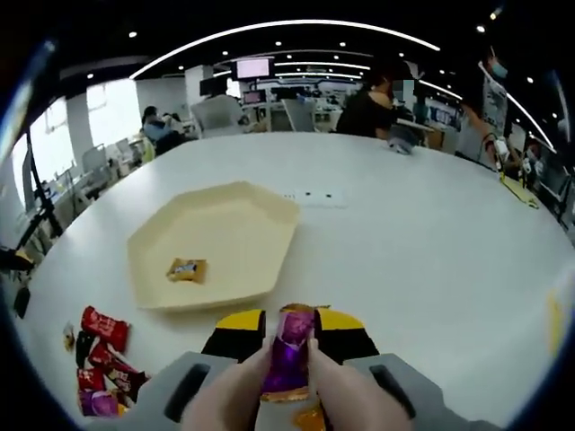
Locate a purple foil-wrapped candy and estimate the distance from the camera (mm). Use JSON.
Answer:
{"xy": [289, 352], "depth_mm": 94}

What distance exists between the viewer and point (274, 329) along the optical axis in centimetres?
13.2

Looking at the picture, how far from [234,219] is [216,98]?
67.19 inches

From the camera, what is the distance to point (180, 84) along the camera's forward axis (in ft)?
13.710

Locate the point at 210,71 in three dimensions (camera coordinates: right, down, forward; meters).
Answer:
(-2.536, -4.797, 4.208)

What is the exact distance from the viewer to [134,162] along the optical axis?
9.566 feet

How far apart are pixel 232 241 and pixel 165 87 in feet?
21.739

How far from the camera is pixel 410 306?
0.136 metres

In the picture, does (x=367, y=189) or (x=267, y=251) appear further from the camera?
(x=367, y=189)

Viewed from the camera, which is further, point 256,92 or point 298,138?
point 256,92

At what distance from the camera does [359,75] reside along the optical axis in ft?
14.558

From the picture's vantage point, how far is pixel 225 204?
10.60 inches

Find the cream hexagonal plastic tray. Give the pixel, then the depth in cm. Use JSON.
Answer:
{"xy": [235, 233], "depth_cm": 22.1}

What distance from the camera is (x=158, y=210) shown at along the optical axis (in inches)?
8.72

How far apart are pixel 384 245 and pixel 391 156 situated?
418 millimetres

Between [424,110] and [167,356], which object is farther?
[424,110]

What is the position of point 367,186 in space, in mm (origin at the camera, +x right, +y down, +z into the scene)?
(143, -67, 328)

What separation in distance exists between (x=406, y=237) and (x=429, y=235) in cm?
4.1

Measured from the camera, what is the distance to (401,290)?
5.99 inches
